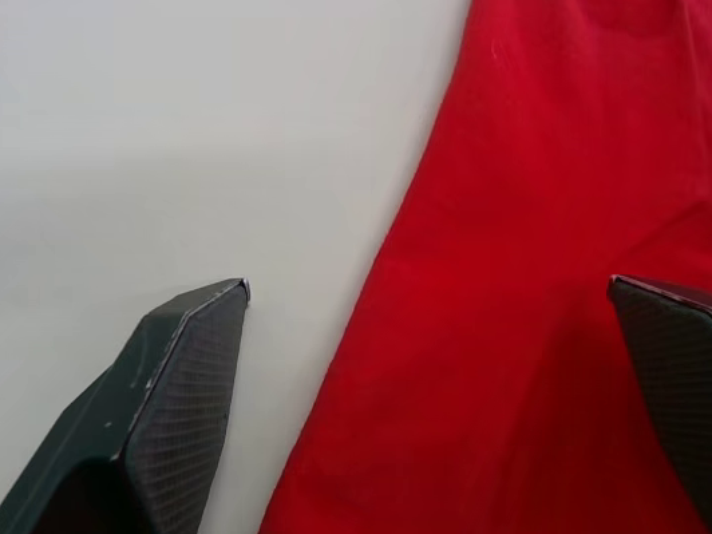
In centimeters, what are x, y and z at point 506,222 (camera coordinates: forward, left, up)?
(10.9, -3.1, 0.9)

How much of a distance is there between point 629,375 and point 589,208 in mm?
38

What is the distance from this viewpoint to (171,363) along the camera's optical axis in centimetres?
6.7

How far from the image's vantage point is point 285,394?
0.100 metres

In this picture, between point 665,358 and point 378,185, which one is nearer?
point 665,358

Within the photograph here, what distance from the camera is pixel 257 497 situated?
0.089 metres

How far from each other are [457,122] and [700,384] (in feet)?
0.255

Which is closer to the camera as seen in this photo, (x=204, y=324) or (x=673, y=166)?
(x=204, y=324)

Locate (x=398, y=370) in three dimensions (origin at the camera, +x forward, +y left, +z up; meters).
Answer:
(0.091, -0.007, -0.017)

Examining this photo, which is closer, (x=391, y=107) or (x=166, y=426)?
(x=166, y=426)

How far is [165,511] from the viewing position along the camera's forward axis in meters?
0.064

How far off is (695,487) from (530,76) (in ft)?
0.312

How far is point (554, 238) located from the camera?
0.107 meters

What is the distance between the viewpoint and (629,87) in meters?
0.129

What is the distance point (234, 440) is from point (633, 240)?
0.294ft

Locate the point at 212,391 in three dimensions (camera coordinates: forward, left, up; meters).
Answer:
(0.078, 0.021, -0.018)

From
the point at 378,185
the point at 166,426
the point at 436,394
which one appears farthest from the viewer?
the point at 378,185

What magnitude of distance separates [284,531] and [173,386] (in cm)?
3.0

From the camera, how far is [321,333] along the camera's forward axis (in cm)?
10.6

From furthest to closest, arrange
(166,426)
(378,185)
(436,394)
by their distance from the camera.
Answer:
(378,185) → (436,394) → (166,426)

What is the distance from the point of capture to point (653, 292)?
80 millimetres

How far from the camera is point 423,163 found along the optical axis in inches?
4.76

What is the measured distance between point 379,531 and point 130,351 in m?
0.047
